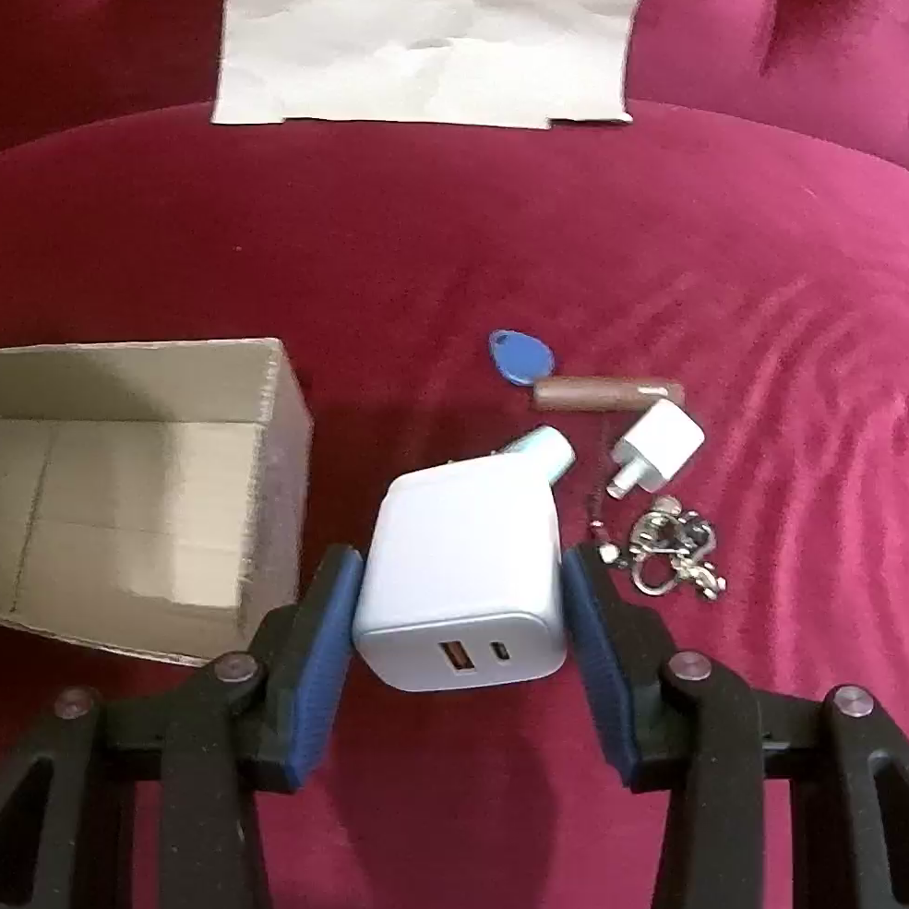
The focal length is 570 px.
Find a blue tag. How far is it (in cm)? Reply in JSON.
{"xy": [522, 356], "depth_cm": 27.8}
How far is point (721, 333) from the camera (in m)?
0.296
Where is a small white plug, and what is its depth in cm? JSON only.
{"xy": [661, 443], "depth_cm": 24.1}
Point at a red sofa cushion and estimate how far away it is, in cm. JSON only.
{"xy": [877, 477], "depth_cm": 26.9}
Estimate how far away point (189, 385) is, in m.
0.223
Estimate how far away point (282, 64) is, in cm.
35.0
